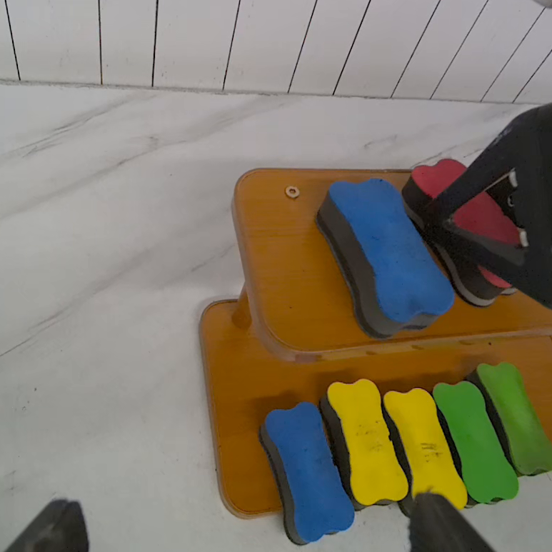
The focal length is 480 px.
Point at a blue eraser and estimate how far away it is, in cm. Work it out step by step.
Pixel: (317, 503)
Endpoints: (276, 480), (334, 465)
Span in pixels = sqrt((334 - 276)**2 + (480 - 465)**2) = 60 px
True span ~ 3.5 cm
Distance = focal length * true span / span in pixels = 480 * 3.5 / 60 = 28.0 cm
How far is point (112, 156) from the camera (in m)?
0.42
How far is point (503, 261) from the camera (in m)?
0.19
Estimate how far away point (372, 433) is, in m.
0.30
